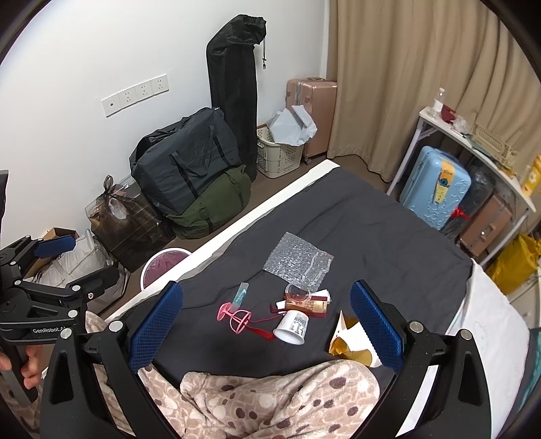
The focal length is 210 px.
is point (277, 189) further away than 100 inches from cam
(yes/no)
no
Which sits further from the lens, point (207, 182) or point (316, 299)?
point (207, 182)
checking depth order, point (339, 168) or point (359, 69) nearer the camera?
point (339, 168)
Give me the depth of point (386, 385). Report lengths in inches. Leave out the unit.
12.1
